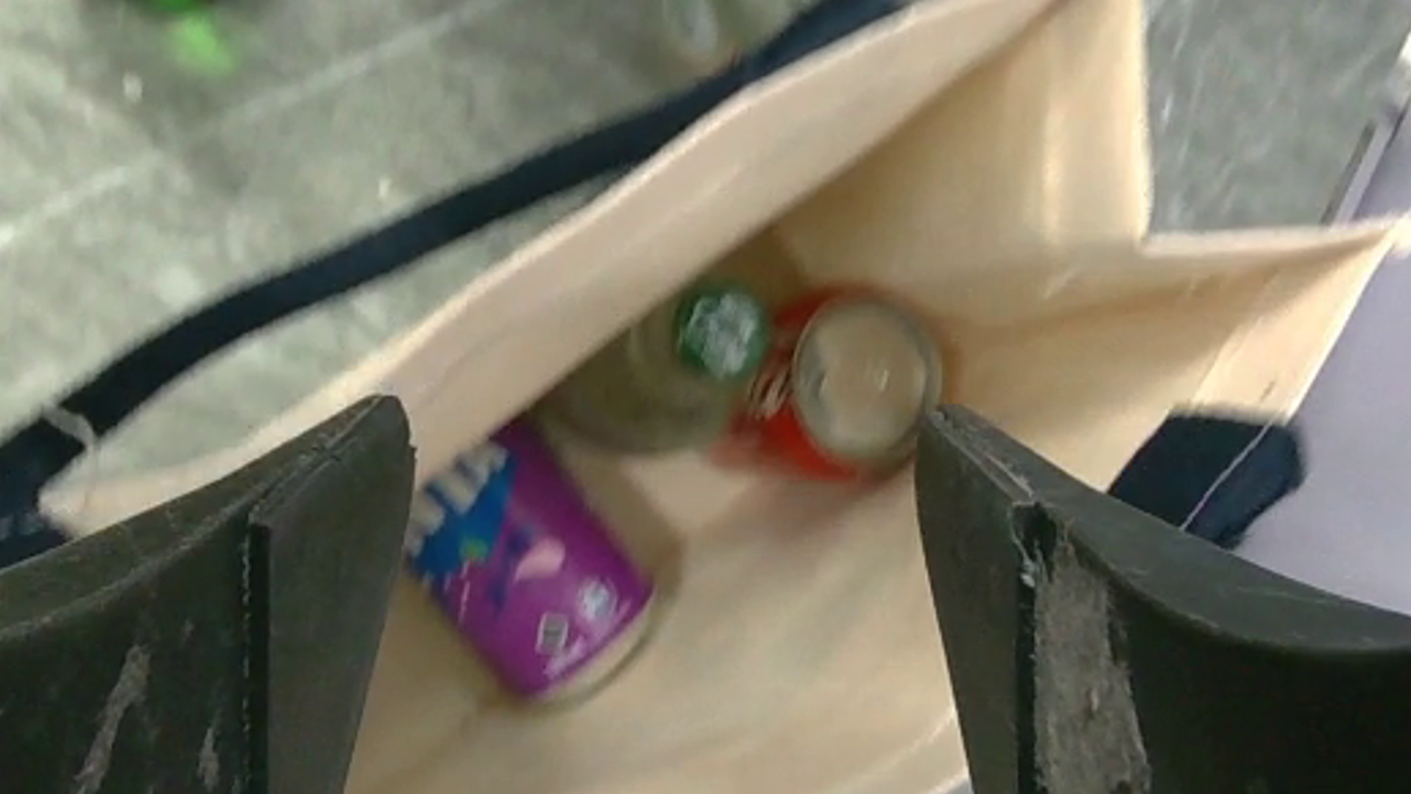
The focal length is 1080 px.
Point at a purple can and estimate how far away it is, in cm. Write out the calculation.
Position in the image: (530, 563)
Edges: (451, 620), (593, 513)
Apparent size = sqrt((593 - 451)^2 + (620 - 513)^2) = 178 px
Real size: about 5.9 cm
Distance = focal length * real size / apparent size = 1080 * 5.9 / 178 = 35.8 cm
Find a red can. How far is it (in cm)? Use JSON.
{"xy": [850, 383], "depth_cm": 34.8}
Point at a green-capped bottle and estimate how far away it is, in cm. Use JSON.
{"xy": [667, 366], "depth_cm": 28.7}
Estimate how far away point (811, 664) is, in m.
0.304
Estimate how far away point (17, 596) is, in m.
0.078
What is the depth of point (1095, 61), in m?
0.228
